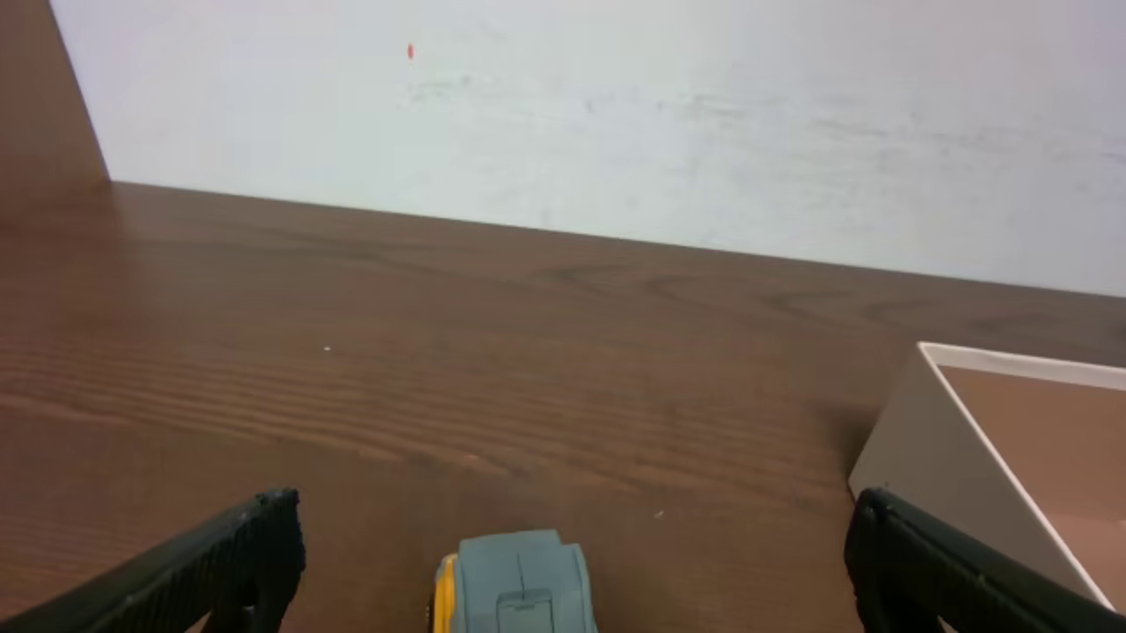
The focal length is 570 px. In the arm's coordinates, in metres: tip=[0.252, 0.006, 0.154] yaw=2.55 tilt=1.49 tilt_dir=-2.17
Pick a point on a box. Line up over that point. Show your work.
Box: pixel (1042, 442)
Where the gripper would land: below the image
Error right in the image ≈ 0.266 m
Error up in the image ≈ 0.162 m
Image right, in the arm's axes = (cos(yaw), sin(yaw)) = (cos(2.55), sin(2.55)) = (-0.830, 0.558)
Image up, in the arm's axes = (-sin(yaw), cos(yaw)) = (-0.558, -0.830)
Move = error right × image right + error up × image up = 0.266 × (-0.830, 0.558) + 0.162 × (-0.558, -0.830) = (-0.311, 0.014) m
Target = tip + move = (0.252, 0.006) + (-0.311, 0.014) = (-0.059, 0.020) m
Distance to move = √((-0.311)² + 0.014²) = 0.311 m
Lined up before the move (within 0.02 m)? 0.311 ≥ 0.02, so no
